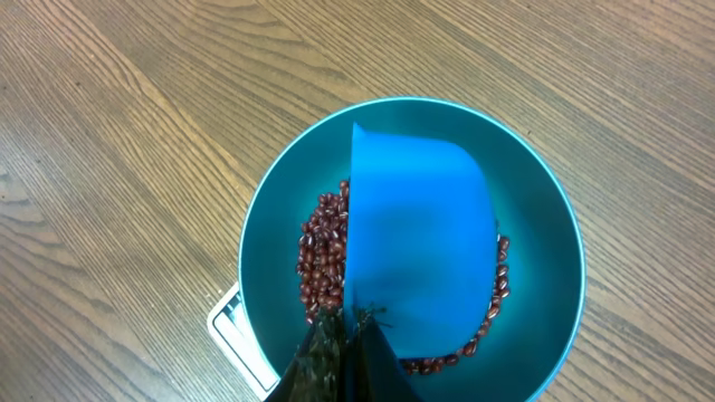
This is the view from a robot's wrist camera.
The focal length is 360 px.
The blue bowl at (512, 367) is positioned to the gripper's right.
Pointing the fingers straight at the small blue scoop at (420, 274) calls for a shift of 19 mm right and 10 mm up.
The approach-axis offset between the TCP and the small blue scoop is 11 mm.
For the fingertips to be even with the blue bowl at (512, 367), the arm must advance 57 mm.
The up/down offset of the blue bowl at (512, 367) from the tool axis, in the gripper's own frame, is 81 mm down.
